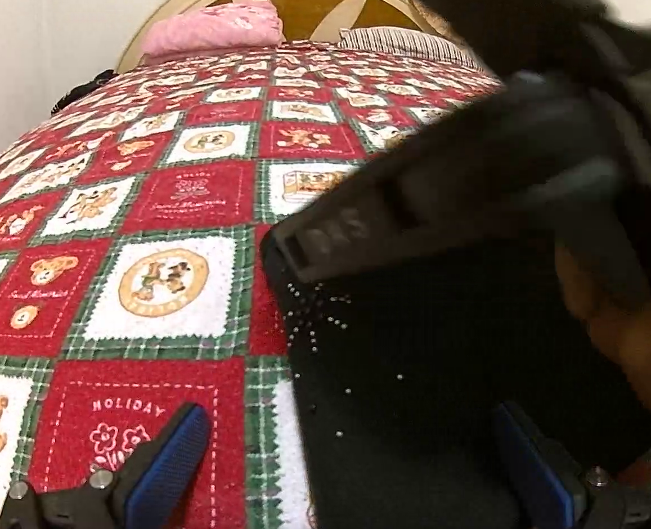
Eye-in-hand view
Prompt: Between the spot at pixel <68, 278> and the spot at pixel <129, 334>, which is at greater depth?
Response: The spot at pixel <68, 278> is further away.

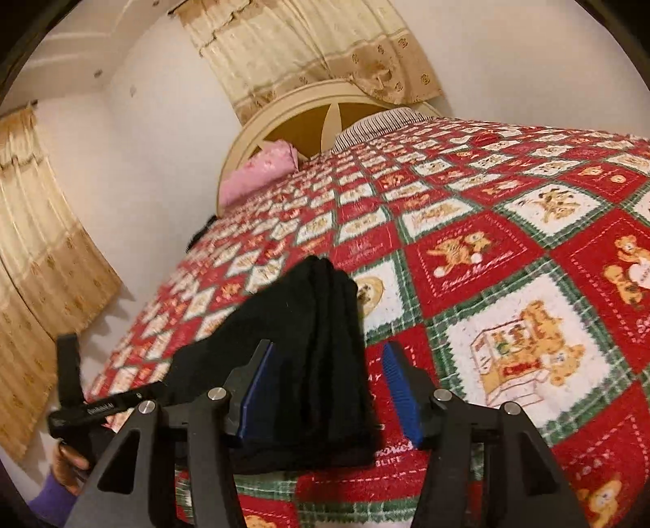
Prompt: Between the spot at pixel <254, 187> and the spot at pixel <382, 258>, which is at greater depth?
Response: The spot at pixel <254, 187> is further away.

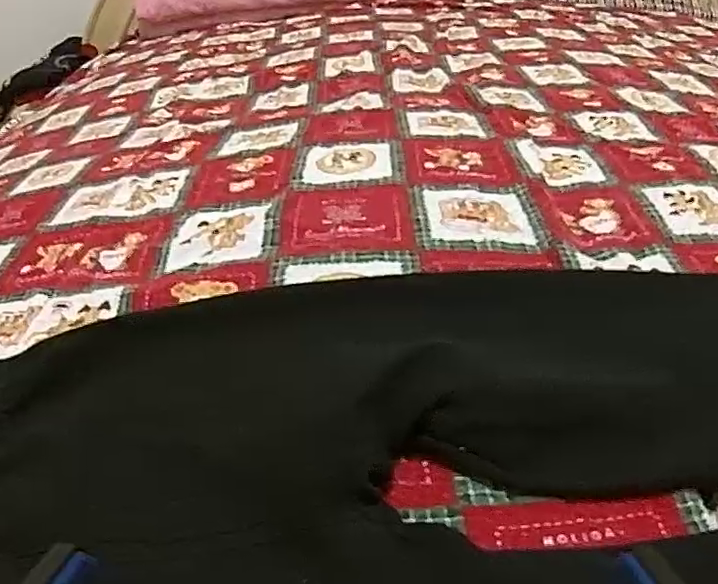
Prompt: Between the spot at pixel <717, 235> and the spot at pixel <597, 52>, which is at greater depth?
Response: The spot at pixel <597, 52> is further away.

